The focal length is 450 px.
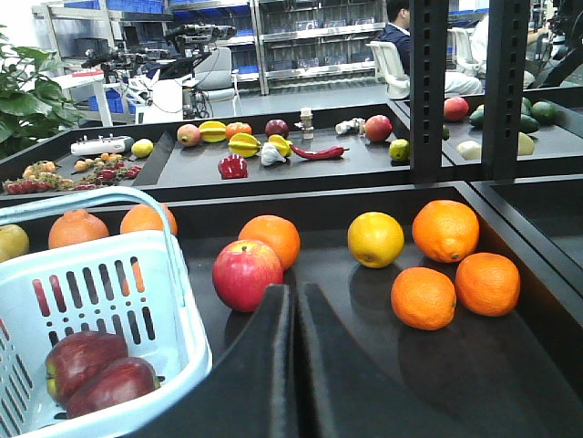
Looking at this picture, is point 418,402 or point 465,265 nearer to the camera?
point 418,402

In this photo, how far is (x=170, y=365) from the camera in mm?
516

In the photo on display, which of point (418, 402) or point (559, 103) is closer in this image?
point (418, 402)

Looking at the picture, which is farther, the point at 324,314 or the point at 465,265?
the point at 465,265

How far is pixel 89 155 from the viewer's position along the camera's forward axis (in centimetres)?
149.8

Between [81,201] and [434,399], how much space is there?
37.0cm

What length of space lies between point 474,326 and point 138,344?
40.1cm

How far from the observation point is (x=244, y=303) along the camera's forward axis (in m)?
0.586

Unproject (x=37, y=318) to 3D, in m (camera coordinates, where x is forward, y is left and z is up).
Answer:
(0.489, 0.271, -0.118)

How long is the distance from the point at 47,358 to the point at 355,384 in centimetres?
47.1

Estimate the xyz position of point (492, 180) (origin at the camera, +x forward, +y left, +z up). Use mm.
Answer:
(817, -357, 48)

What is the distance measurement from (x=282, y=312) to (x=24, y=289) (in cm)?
47.2

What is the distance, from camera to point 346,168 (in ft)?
3.839

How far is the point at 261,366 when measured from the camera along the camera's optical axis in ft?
0.257

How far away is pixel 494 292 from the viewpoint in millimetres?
528

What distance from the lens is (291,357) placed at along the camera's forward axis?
10.8 centimetres

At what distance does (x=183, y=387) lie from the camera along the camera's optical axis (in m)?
0.291

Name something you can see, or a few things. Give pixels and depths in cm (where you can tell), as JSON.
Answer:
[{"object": "basket", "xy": [174, 366]}, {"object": "apples", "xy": [92, 370], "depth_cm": 44.8}]
